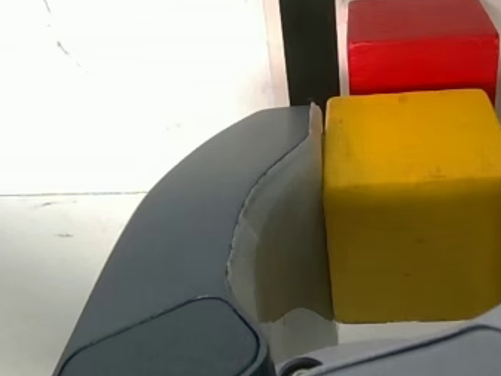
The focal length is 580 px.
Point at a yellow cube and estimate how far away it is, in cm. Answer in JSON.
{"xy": [418, 164], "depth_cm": 11.8}
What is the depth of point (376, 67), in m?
0.154
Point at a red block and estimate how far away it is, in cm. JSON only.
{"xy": [408, 42], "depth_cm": 15.1}
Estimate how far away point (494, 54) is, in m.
0.150
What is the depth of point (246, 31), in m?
0.194
